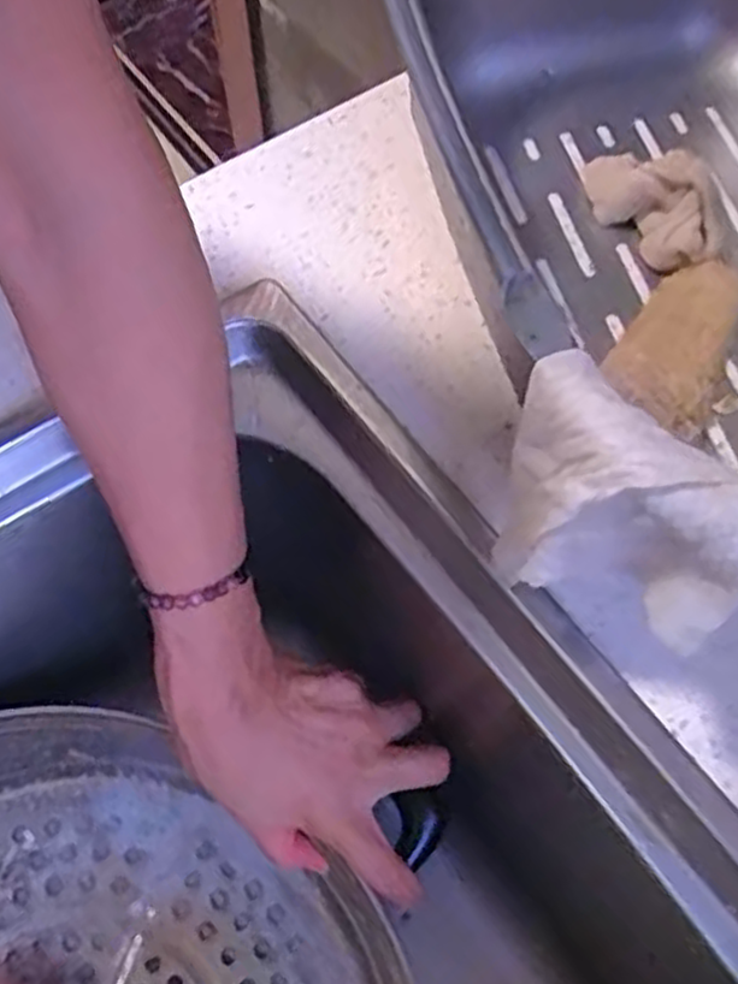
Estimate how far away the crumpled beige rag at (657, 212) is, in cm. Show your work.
Endpoints: (591, 210), (720, 210)
Physical span ≈ 6.0 cm
Span in the image = 720 − 591 = 129 px
Focal length ≈ 850 px
Depth = focal length × physical span / span in the image = 850 × 6.0 / 129 = 39.5 cm
